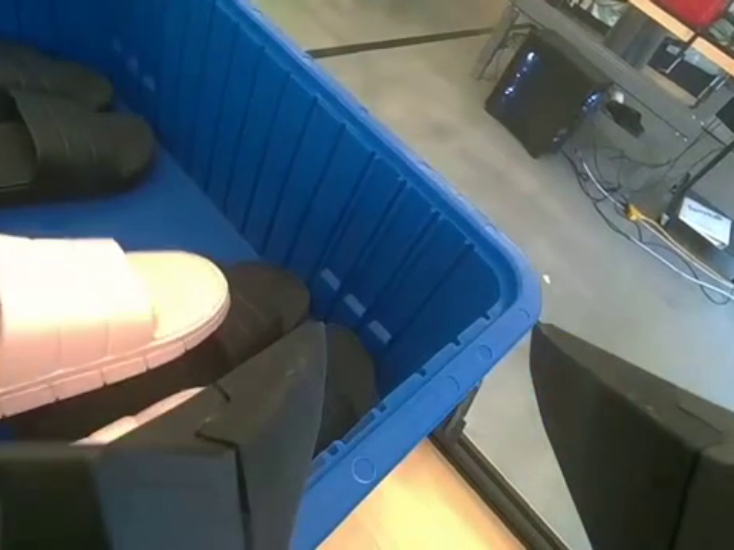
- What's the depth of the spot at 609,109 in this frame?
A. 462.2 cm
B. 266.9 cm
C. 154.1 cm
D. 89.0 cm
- B.
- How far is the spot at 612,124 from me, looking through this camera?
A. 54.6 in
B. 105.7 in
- B.
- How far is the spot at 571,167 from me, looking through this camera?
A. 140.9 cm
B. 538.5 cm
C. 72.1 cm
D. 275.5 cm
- D.
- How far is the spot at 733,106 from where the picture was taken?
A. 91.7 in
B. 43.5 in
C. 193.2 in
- A.
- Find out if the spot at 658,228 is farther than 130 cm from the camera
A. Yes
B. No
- A.
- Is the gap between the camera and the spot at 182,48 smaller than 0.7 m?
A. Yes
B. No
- A.
